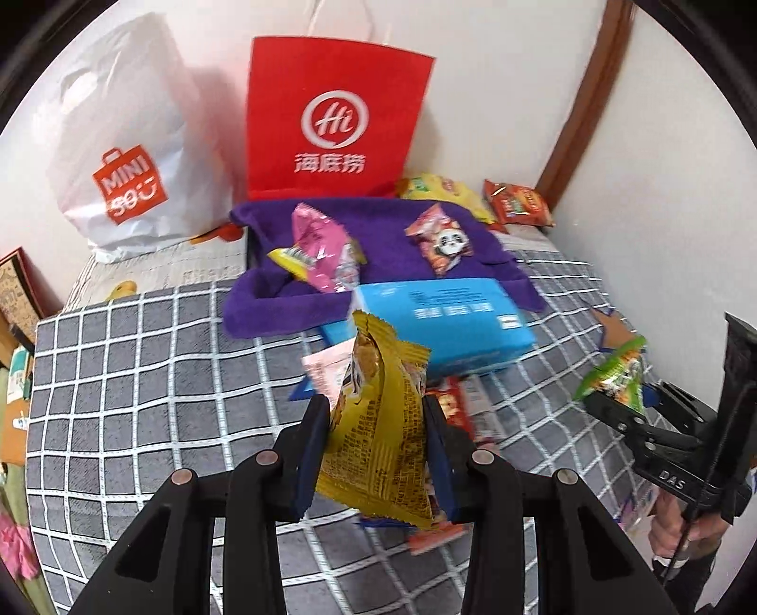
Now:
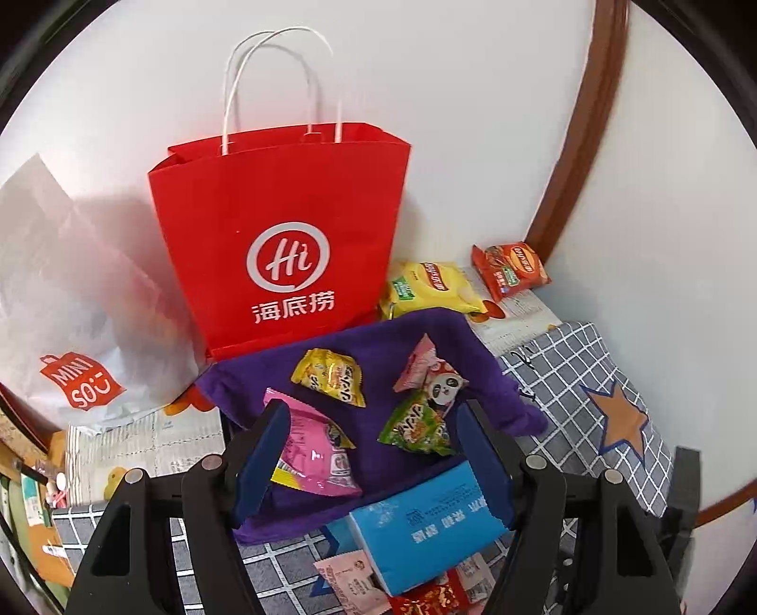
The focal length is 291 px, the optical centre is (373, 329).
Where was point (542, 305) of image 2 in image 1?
[545, 239]
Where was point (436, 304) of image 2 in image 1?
[448, 200]
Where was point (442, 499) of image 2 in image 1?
[445, 292]
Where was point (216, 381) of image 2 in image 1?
[249, 209]
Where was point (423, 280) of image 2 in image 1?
[438, 184]
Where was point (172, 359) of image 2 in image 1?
[215, 189]
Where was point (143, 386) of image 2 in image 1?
[183, 199]
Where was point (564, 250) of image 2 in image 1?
[569, 203]
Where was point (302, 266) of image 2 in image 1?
[344, 128]
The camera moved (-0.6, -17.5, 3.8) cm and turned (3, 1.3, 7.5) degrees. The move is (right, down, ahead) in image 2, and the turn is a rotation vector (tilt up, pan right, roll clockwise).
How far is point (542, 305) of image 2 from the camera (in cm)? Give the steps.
In image 1: (545, 239)
Lens distortion: too large to triangulate
Depth by eye ≈ 54.0 cm
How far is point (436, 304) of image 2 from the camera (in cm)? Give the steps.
In image 1: (448, 200)
Lens distortion: too large to triangulate
Depth by eye ≈ 43.3 cm
